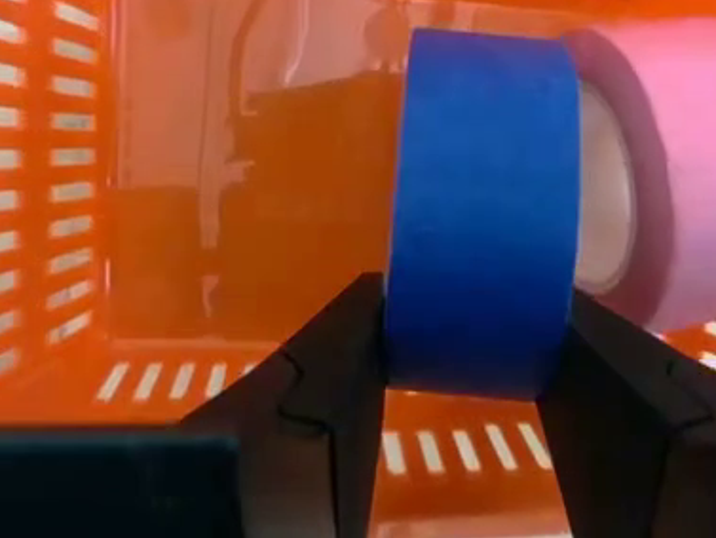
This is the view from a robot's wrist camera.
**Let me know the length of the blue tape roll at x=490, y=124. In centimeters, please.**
5.3 cm

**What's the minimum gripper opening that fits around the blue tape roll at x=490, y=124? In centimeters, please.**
2.4 cm

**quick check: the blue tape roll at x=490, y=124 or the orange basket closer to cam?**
the blue tape roll

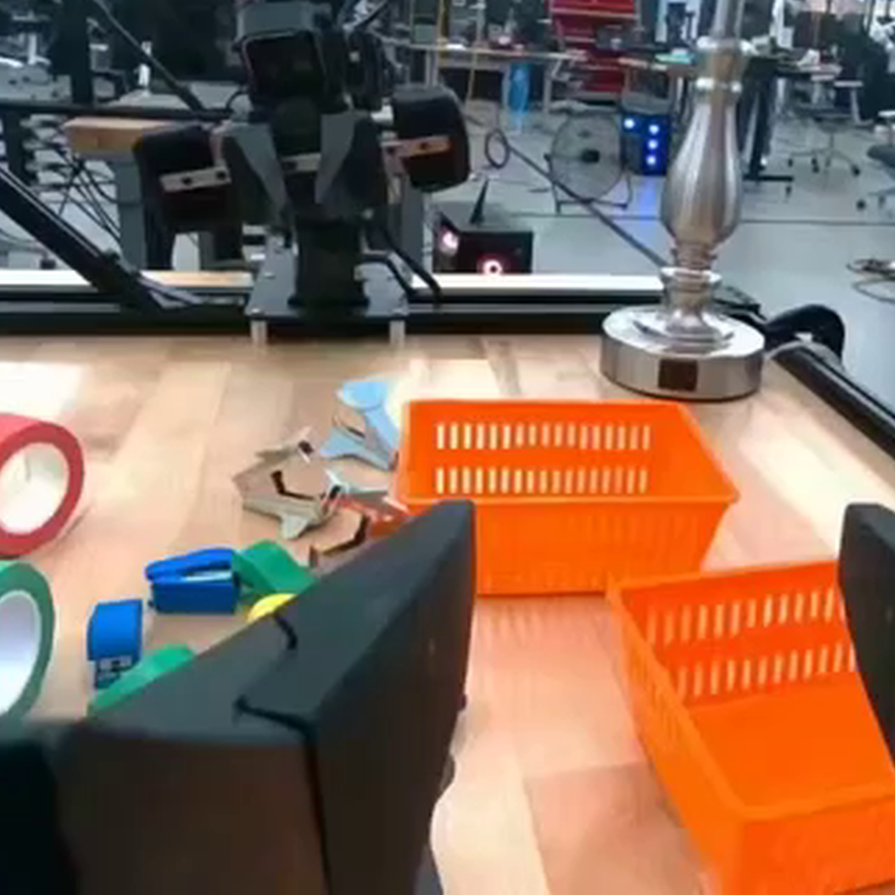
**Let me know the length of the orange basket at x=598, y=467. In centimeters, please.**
16.7 cm

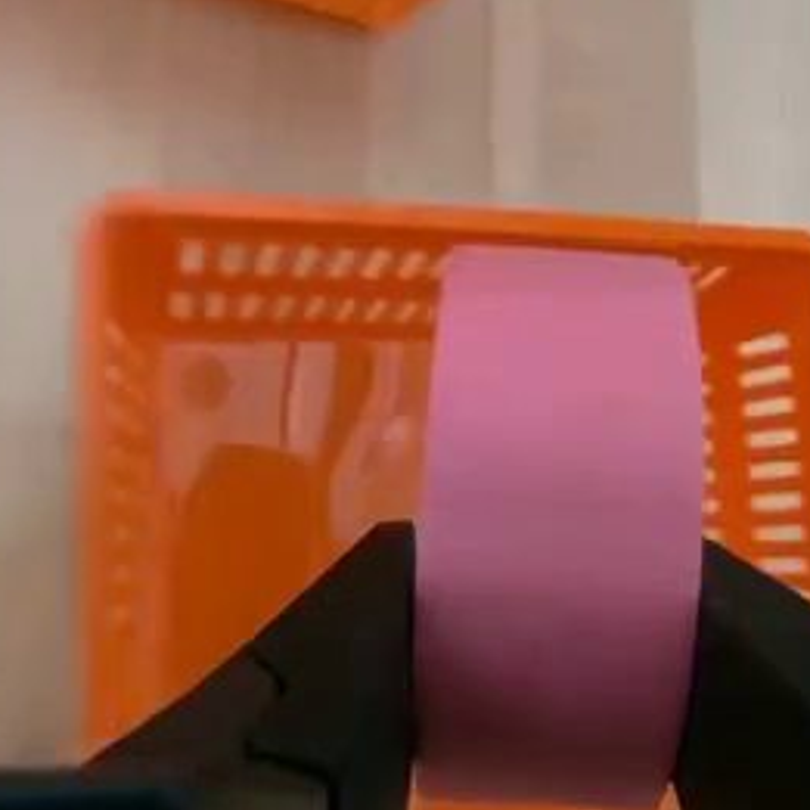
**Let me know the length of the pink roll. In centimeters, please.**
5.3 cm

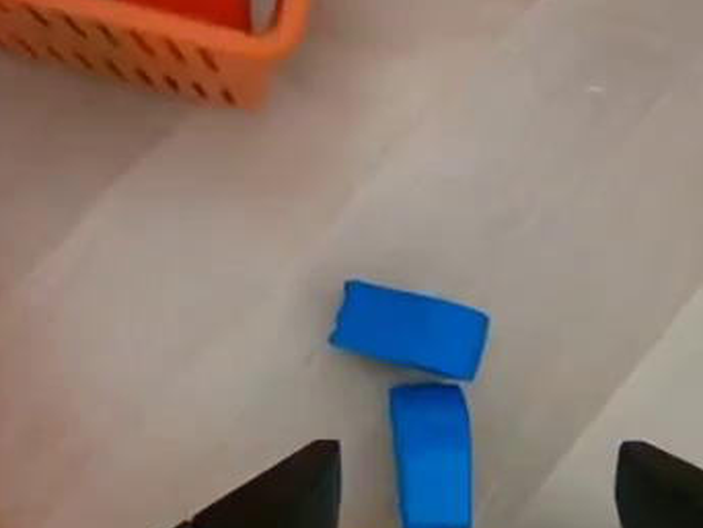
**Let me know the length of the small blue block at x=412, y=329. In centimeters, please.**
3.8 cm

